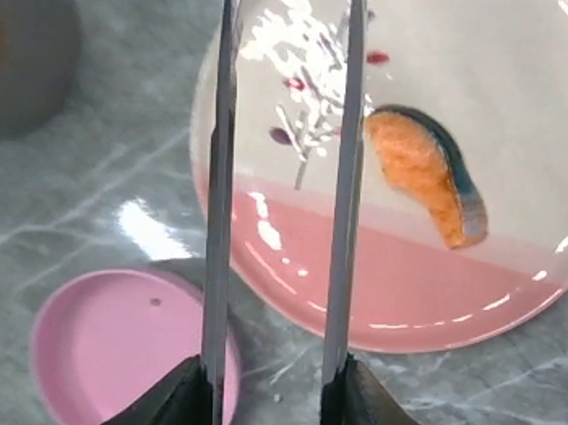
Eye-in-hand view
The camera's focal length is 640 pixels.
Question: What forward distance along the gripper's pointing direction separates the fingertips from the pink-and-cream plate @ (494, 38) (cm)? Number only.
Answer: 20.1

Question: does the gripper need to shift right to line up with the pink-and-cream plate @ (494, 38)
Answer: yes

